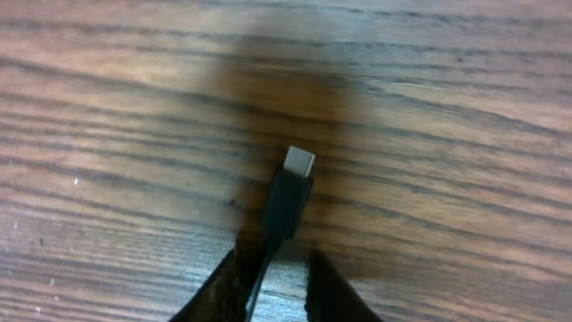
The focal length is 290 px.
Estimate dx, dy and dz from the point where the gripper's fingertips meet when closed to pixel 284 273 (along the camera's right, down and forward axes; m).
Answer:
(0.001, 0.004, 0.004)

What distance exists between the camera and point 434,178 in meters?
0.089

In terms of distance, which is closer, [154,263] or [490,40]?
[490,40]

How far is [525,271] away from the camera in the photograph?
95 millimetres

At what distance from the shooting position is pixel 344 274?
9.8 centimetres

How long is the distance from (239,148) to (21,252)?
0.088 m

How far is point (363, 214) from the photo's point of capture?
93 millimetres

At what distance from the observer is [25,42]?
8.5cm

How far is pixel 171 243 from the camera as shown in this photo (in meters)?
0.098

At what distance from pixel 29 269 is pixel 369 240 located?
0.395ft

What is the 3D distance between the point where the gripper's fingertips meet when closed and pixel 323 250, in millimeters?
14

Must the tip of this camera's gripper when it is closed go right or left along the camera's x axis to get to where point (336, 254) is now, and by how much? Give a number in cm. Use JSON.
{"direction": "right", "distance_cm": 1.8}

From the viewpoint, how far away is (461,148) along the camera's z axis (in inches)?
3.41

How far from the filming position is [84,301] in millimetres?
105

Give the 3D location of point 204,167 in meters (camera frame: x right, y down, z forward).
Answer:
(-0.025, 0.003, 0.092)

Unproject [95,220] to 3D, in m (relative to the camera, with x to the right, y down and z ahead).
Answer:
(-0.064, 0.021, 0.097)

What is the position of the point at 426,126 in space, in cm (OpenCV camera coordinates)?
(4.3, -1.0, 8.6)

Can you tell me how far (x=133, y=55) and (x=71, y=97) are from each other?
0.024 meters

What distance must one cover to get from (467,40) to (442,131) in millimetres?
26

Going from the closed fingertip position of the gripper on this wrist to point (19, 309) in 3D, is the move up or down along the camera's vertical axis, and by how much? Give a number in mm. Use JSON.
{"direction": "down", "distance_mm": 20}

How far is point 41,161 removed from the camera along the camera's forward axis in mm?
93

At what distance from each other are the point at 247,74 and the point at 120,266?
8.0 cm

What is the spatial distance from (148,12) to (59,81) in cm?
3.5
